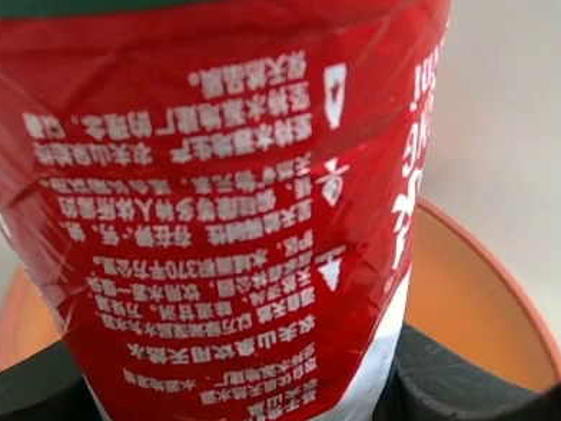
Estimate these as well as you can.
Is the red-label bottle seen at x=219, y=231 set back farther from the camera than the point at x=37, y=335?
No
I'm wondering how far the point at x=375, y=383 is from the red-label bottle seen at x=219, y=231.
Approx. 4.0 cm
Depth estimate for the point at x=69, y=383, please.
Approx. 7.8 cm
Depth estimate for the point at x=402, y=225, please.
Approx. 6.7 cm
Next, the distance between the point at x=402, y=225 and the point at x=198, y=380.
Approx. 3.0 cm
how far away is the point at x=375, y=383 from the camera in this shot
Approx. 8.1 cm
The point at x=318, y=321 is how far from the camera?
Approx. 6.5 cm
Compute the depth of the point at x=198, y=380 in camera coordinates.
Approx. 6.5 cm
